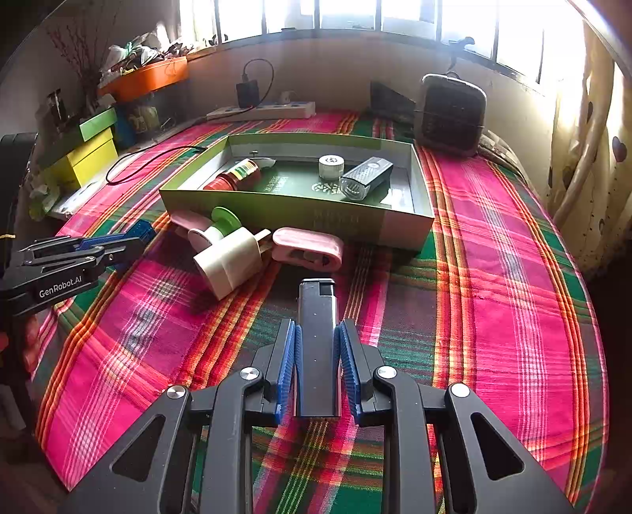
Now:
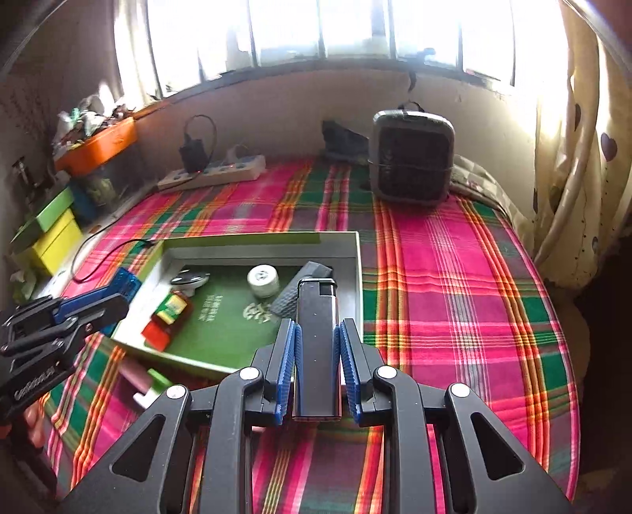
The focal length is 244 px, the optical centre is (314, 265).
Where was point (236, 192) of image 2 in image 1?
[289, 124]
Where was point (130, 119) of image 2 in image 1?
[185, 58]
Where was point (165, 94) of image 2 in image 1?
[223, 40]
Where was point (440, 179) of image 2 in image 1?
[474, 133]
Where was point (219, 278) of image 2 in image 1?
[283, 166]
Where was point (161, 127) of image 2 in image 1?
[215, 69]
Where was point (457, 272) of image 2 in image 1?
[488, 196]
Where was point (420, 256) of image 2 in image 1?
[458, 181]
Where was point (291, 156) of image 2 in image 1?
[338, 109]
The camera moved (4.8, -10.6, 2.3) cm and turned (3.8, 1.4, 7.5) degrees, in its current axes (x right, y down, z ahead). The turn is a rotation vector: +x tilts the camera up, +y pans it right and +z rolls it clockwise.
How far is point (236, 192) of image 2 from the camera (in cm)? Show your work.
In image 1: (289, 124)
Lens distortion: too large to triangulate
Depth by eye ≈ 40.3 cm
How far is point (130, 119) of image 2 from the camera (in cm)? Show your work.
In image 1: (185, 58)
Lens distortion: too large to triangulate
Depth by eye ≈ 42.0 cm
